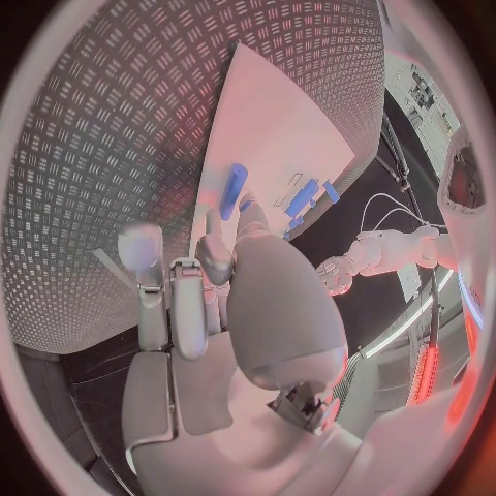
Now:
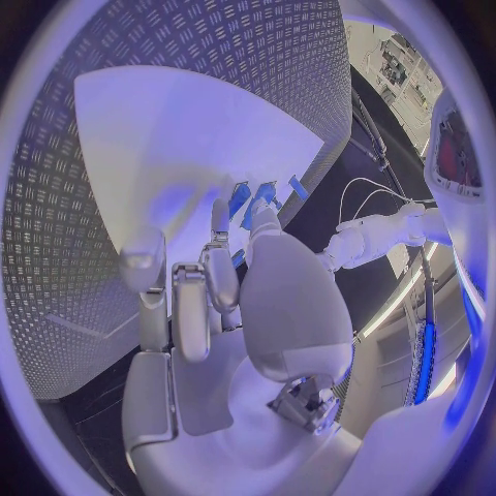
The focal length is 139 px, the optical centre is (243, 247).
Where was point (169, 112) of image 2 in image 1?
[280, 104]
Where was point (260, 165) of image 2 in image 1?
[311, 162]
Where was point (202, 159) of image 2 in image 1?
[283, 145]
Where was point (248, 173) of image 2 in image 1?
[303, 165]
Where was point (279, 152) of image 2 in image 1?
[325, 154]
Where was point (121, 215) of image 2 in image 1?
[221, 165]
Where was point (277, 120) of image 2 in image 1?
[330, 129]
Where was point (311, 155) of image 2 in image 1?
[345, 163]
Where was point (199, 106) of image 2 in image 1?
[294, 107]
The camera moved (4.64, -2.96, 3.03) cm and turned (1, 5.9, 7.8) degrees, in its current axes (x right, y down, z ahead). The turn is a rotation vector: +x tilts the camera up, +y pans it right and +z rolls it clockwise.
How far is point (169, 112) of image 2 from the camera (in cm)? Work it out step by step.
Match in image 1: (280, 104)
Lens distortion: too large to triangulate
Depth by eye ≈ 5.5 cm
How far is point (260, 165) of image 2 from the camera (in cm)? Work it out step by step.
Match in image 1: (311, 162)
Lens distortion: too large to triangulate
Depth by eye ≈ 15.6 cm
